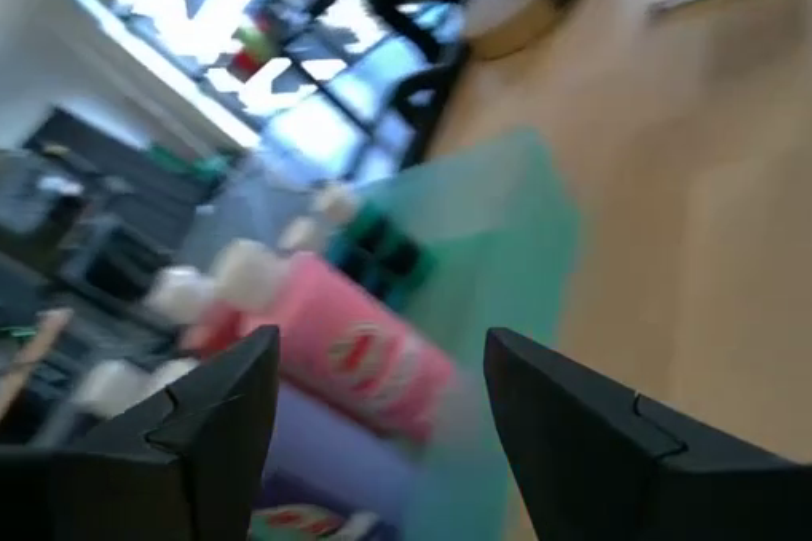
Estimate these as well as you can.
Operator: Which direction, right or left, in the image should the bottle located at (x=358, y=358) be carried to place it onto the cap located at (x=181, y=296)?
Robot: Left.
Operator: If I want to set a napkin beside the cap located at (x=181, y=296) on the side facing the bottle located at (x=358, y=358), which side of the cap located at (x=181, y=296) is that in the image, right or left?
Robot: Right.
